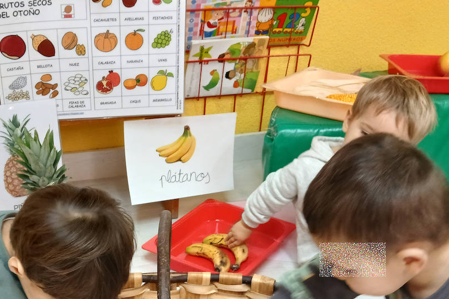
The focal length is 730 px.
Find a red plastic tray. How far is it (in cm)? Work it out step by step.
Location: (220, 223)
Edge pixels: (142, 246), (294, 228)
Size in pixels = √((294 - 142)² + (246 - 228)²) = 153 px
Real size ≈ 34.7 cm
Depth = focal length · real size / size in pixels = 730 · 34.7 / 153 = 165.6 cm
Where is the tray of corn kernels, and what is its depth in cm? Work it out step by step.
Location: (318, 92)
Edge pixels: (264, 87), (357, 92)
Size in pixels = √((357 - 264)² + (92 - 87)²) = 93 px
Real size ≈ 21.5 cm
Depth = focal length · real size / size in pixels = 730 · 21.5 / 93 = 168.8 cm
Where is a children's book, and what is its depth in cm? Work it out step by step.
Location: (225, 66)
Edge pixels: (185, 77), (266, 53)
Size in pixels = √((266 - 185)² + (77 - 53)²) = 84 px
Real size ≈ 20.5 cm
Depth = focal length · real size / size in pixels = 730 · 20.5 / 84 = 178.2 cm
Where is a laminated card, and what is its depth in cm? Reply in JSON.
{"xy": [91, 45], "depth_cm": 146.7}
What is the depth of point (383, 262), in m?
0.985
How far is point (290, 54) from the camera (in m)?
1.825
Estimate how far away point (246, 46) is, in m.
1.731
